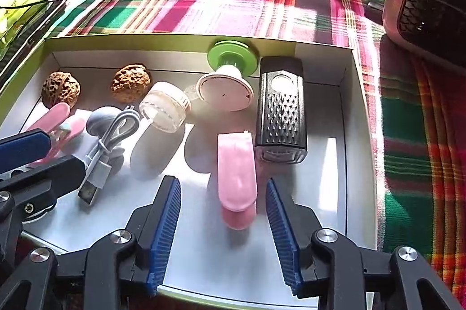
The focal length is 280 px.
Measured across, the pink clip at (235, 174) comes to 1.8 cm.
Lengthwise, the pink clip at (235, 174) comes in at around 4.9 cm.
